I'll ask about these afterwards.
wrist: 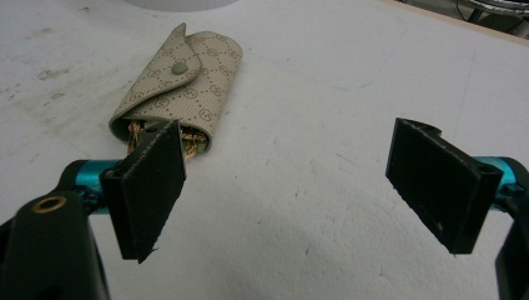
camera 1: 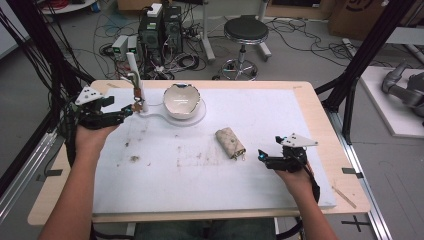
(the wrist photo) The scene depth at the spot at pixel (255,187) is 159 millimeters.
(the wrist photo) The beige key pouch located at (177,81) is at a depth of 168 millimeters.
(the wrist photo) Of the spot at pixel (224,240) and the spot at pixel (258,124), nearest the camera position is the spot at pixel (224,240).
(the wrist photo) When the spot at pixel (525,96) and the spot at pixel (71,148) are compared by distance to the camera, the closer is the spot at pixel (71,148).
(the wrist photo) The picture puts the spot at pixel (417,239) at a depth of 144 millimeters.
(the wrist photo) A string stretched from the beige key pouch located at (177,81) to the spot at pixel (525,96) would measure 286 millimeters.
